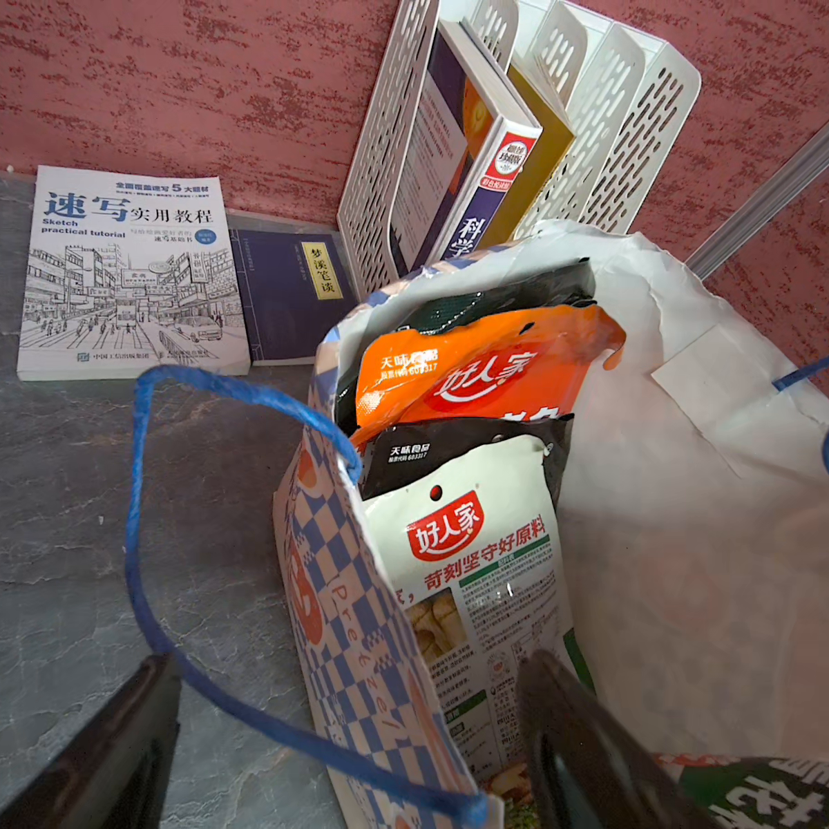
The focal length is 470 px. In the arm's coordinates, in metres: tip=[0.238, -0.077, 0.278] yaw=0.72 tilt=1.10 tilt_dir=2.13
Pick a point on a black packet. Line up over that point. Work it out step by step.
Black packet: at (407, 453)
Going straight down, the gripper lands at: (226, 733)
Gap right in the picture ~ 0.060 m
Gap up in the picture ~ 0.108 m
Picture right, in the arm's axes = (cos(yaw), sin(yaw)) = (cos(0.72), sin(0.72)) = (0.752, 0.659)
Picture up, in the arm's axes = (-sin(yaw), cos(yaw)) = (-0.659, 0.752)
Move = gap right * picture right + gap up * picture up = 0.060 * (0.752, 0.659) + 0.108 * (-0.659, 0.752) = (-0.026, 0.121) m
Target = tip + move = (0.238, -0.077) + (-0.026, 0.121) = (0.212, 0.044) m
Distance to move = sqrt((-0.026)**2 + 0.121**2) = 0.124 m
Lined up to begin with (within 0.02 m)? 0.124 >= 0.02, so no
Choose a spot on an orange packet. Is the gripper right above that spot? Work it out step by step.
Orange packet: at (503, 367)
Going straight down, the gripper lands at: (226, 733)
Gap right in the picture ~ 0.108 m
Gap up in the picture ~ 0.151 m
Picture right, in the arm's axes = (cos(yaw), sin(yaw)) = (cos(0.72), sin(0.72)) = (0.752, 0.659)
Picture up, in the arm's axes = (-sin(yaw), cos(yaw)) = (-0.659, 0.752)
Move = gap right * picture right + gap up * picture up = 0.108 * (0.752, 0.659) + 0.151 * (-0.659, 0.752) = (-0.018, 0.185) m
Target = tip + move = (0.238, -0.077) + (-0.018, 0.185) = (0.220, 0.108) m
Distance to move = sqrt((-0.018)**2 + 0.185**2) = 0.186 m
Lined up (within 0.02 m)? 0.186 >= 0.02, so no
